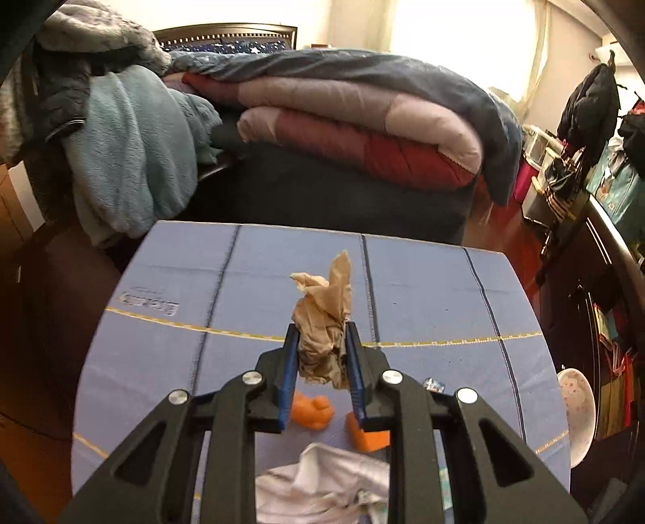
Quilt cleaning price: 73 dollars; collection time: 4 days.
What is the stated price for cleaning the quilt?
73 dollars.

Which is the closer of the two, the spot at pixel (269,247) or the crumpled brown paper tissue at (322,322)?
The crumpled brown paper tissue at (322,322)

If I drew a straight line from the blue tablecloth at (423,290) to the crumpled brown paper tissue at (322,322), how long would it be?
Around 208 millimetres

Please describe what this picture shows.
A two-jawed gripper holds a crumpled brown item above a blue surface with several small objects on it, in front of a bed piled with folded bedding.

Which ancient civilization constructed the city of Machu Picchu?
The Inca civilization constructed Machu Picchu in the fifteenth century.

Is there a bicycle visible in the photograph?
No, there is not.

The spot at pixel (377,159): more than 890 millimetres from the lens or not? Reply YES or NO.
NO

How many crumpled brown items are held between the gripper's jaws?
One.

